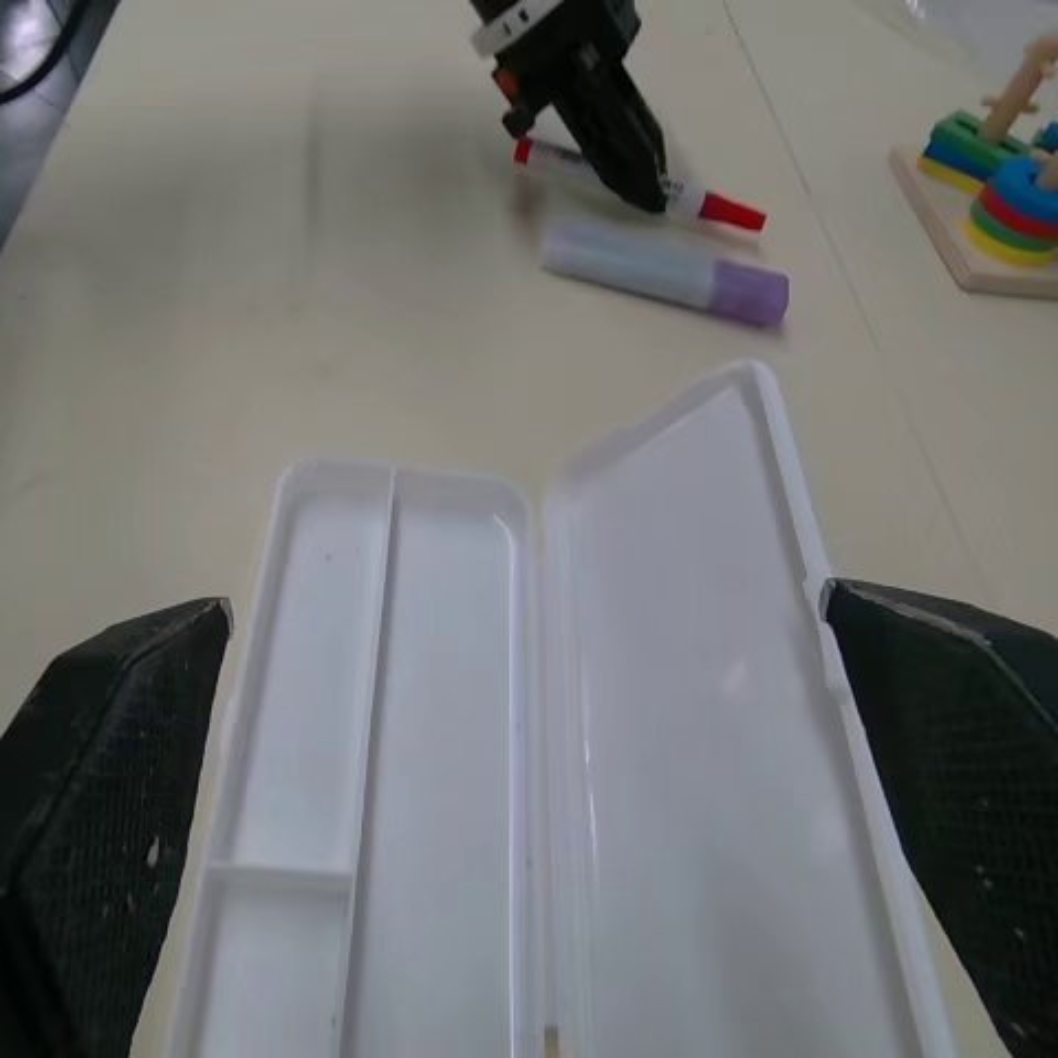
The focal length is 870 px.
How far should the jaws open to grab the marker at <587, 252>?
approx. 2.7 cm
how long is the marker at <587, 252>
approx. 11.5 cm
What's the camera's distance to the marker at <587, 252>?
approx. 40.1 cm
